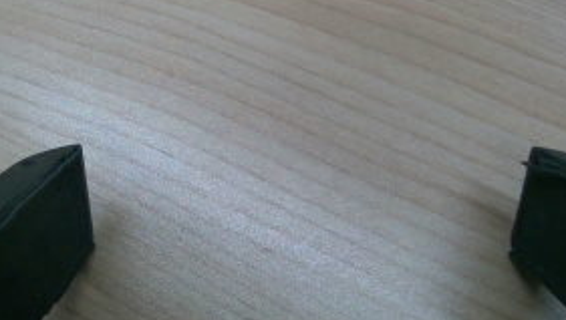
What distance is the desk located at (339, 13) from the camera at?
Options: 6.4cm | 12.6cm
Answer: 12.6cm
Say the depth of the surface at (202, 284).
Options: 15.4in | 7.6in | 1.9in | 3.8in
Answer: 3.8in
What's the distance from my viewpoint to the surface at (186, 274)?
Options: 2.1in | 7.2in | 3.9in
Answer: 3.9in
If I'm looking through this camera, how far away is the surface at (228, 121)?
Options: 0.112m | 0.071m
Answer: 0.112m
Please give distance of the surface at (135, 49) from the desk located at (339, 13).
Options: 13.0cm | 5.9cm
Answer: 5.9cm
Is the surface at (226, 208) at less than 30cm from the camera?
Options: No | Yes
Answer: Yes
